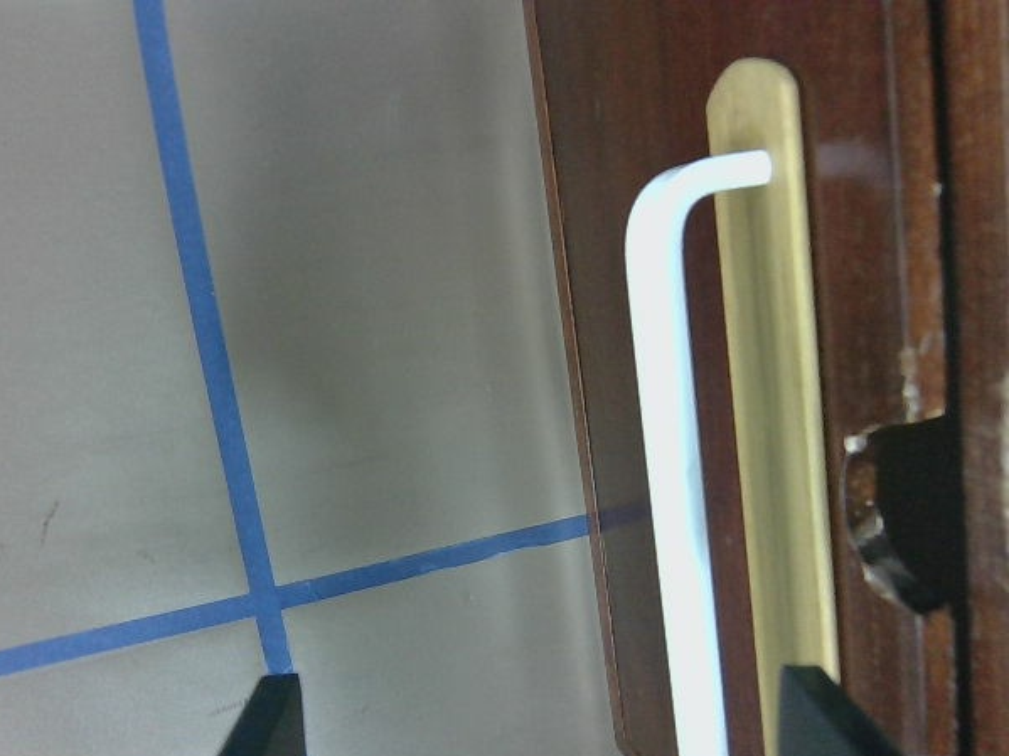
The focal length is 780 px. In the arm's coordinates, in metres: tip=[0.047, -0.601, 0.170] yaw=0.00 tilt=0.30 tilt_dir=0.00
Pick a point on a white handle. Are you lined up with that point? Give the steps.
White handle: pixel (666, 201)
Spot straight below the gripper: (386, 503)
Gap right in the image ~ 0.034 m
Gap up in the image ~ 0.099 m
Image right, in the arm's axes = (cos(yaw), sin(yaw)) = (cos(0.00), sin(0.00)) = (1.000, 0.000)
Image up, in the arm's axes = (-sin(yaw), cos(yaw)) = (0.000, 1.000)
Move = gap right * image right + gap up * image up = 0.034 * (1.000, 0.000) + 0.099 * (0.000, 1.000) = (0.034, 0.099) m
Goal = tip + move = (0.047, -0.601) + (0.034, 0.099) = (0.081, -0.502) m
Distance to move = sqrt(0.034**2 + 0.099**2) = 0.105 m
Lined up (within 0.02 m)? 0.105 >= 0.02, so no
